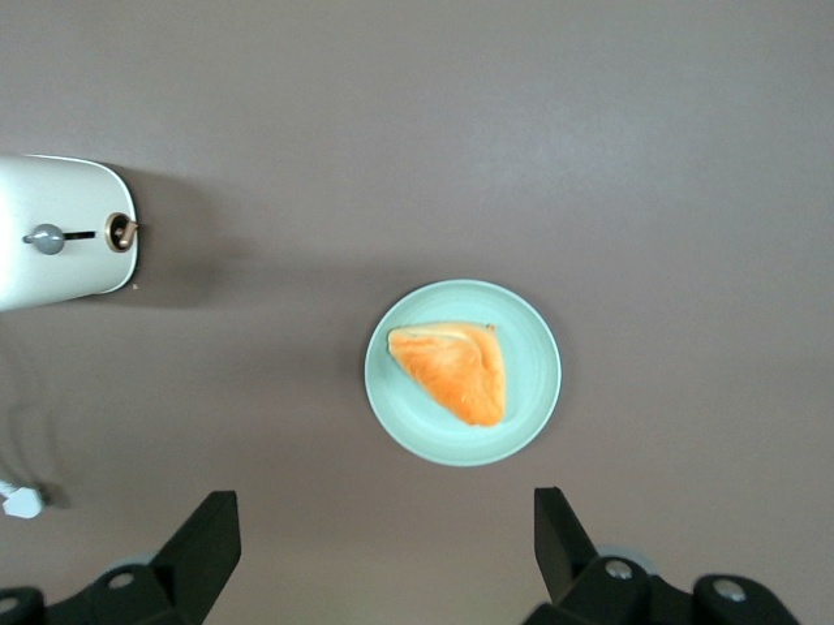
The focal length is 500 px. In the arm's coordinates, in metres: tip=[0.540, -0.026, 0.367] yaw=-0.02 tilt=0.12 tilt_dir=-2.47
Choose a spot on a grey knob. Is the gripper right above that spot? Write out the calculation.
Grey knob: pixel (44, 238)
Where the gripper would land: (448, 292)
Offset right in the image ≈ -0.308 m
Offset up in the image ≈ 0.068 m
Image right, in the arm's axes = (cos(yaw), sin(yaw)) = (cos(-0.02), sin(-0.02)) = (1.000, -0.020)
Image up, in the arm's axes = (-sin(yaw), cos(yaw)) = (0.020, 1.000)
Move = offset right × image right + offset up × image up = -0.308 × (1.000, -0.020) + 0.068 × (0.020, 1.000) = (-0.307, 0.074) m
Goal = tip + move = (0.540, -0.026) + (-0.307, 0.074) = (0.233, 0.048) m
Length of the move = √((-0.307)² + 0.074²) = 0.316 m
Lined up (within 0.02 m)? 0.316 ≥ 0.02, so no
